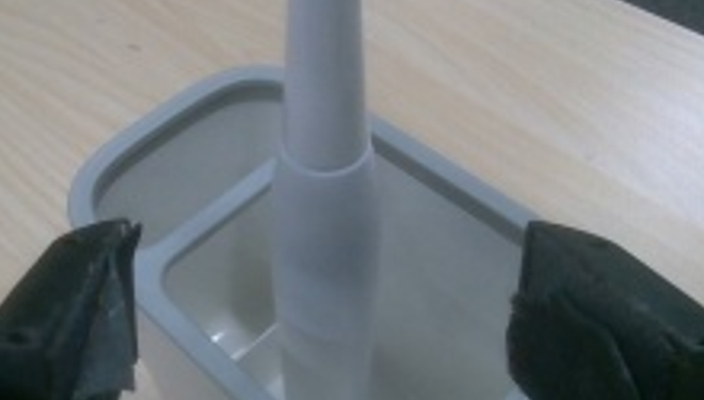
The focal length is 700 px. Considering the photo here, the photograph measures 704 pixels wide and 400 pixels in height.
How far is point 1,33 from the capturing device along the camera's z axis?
0.36 m

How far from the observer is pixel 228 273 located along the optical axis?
0.18 m

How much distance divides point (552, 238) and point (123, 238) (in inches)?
2.21

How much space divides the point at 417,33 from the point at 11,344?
33.6cm

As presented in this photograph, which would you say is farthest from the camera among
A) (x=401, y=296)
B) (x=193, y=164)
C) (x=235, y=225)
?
(x=401, y=296)

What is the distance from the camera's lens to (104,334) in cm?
7.9

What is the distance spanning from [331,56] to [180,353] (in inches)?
2.77

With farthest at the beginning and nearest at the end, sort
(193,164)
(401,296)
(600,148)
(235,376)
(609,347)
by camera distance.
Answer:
(600,148) → (401,296) → (193,164) → (235,376) → (609,347)

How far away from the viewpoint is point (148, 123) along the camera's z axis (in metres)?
0.18

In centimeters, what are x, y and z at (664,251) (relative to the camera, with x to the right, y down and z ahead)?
(12.5, 2.1, 29.9)

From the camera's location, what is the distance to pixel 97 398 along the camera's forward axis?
7.5 cm

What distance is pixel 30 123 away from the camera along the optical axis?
0.32 meters

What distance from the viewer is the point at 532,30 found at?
1.254 ft

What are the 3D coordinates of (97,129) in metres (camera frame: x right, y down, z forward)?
(-0.122, -0.034, 0.322)

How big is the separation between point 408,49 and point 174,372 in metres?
0.24

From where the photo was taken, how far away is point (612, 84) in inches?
14.08

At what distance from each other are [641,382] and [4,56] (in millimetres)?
361

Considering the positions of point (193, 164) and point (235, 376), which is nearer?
point (235, 376)

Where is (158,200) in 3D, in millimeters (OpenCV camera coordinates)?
(-52, 0, 182)

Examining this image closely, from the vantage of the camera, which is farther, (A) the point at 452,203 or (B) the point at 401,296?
(B) the point at 401,296

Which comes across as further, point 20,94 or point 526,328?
point 20,94

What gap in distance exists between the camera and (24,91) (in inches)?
13.21

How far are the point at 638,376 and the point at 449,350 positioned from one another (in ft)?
0.45
